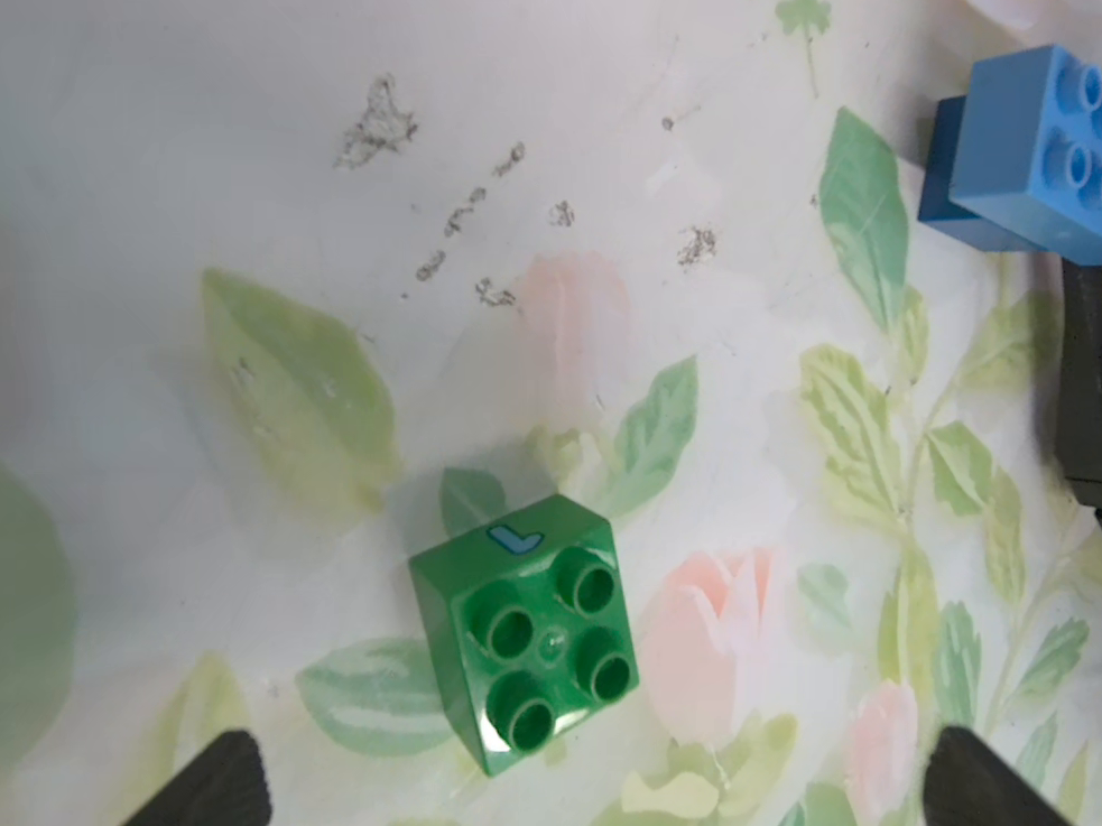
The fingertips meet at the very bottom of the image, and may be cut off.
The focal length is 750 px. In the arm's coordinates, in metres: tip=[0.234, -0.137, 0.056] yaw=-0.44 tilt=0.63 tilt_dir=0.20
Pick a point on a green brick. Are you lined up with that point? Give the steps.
Green brick: at (525, 615)
Going straight down, the gripper lands at: (505, 663)
Offset right in the picture ≈ 0.004 m
Offset up in the picture ≈ 0.006 m
Picture right, in the arm's axes = (cos(yaw), sin(yaw)) = (cos(-0.44), sin(-0.44)) = (0.905, -0.426)
Picture up, in the arm's axes = (-sin(yaw), cos(yaw)) = (0.426, 0.905)
Move = offset right × picture right + offset up × picture up = 0.004 × (0.905, -0.426) + 0.006 × (0.426, 0.905) = (0.006, 0.004) m
Target = tip + move = (0.234, -0.137) + (0.006, 0.004) = (0.240, -0.133) m
Length of the move = √(0.006² + 0.004²) = 0.007 m
Lined up (within 0.02 m)? 0.007 < 0.02, so yes
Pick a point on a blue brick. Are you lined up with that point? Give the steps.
Blue brick: at (1055, 144)
Going straight down, the gripper lands at: (505, 663)
Offset right in the picture ≈ 0.134 m
Offset up in the picture ≈ 0.085 m
Picture right, in the arm's axes = (cos(yaw), sin(yaw)) = (cos(-0.44), sin(-0.44)) = (0.905, -0.426)
Picture up, in the arm's axes = (-sin(yaw), cos(yaw)) = (0.426, 0.905)
Move = offset right × picture right + offset up × picture up = 0.134 × (0.905, -0.426) + 0.085 × (0.426, 0.905) = (0.157, 0.020) m
Target = tip + move = (0.234, -0.137) + (0.157, 0.020) = (0.391, -0.117) m
Length of the move = √(0.157² + 0.020²) = 0.158 m
Lined up (within 0.02 m)? 0.158 ≥ 0.02, so no
